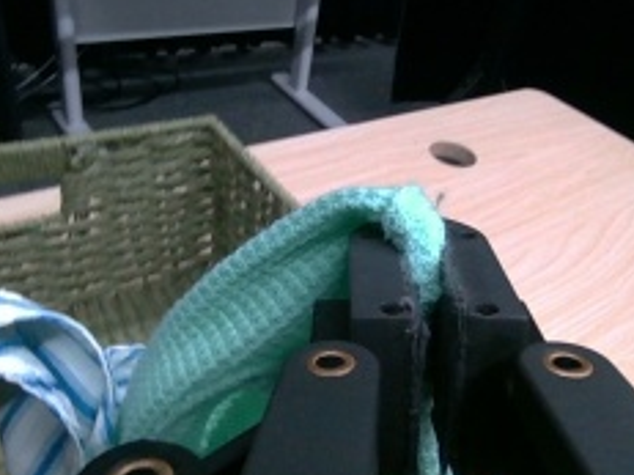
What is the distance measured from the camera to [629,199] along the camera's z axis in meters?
0.58

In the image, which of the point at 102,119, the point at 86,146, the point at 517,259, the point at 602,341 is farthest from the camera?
the point at 102,119

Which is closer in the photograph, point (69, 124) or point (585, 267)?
point (585, 267)

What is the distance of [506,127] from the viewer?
66.6cm

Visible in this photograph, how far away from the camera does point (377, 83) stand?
2336mm

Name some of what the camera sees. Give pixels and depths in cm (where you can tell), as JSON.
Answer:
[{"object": "blue-striped cloth", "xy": [20, 361]}, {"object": "fabric", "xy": [327, 259], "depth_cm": 11.2}]

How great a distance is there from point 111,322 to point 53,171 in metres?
0.10

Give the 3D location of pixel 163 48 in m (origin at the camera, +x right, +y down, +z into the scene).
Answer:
(-0.547, -0.681, 2.173)

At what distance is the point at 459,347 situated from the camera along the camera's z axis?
0.08 metres

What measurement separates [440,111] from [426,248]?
0.61 m

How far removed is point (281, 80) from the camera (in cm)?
216.9

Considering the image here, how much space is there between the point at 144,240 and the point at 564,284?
0.32 metres

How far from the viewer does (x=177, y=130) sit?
0.34 metres

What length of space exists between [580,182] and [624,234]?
84 mm

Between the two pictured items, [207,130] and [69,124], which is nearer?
[207,130]

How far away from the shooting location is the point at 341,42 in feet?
8.46

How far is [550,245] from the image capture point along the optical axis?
50.4cm

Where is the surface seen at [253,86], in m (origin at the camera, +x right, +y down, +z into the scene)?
(-0.222, -0.543, 2.158)
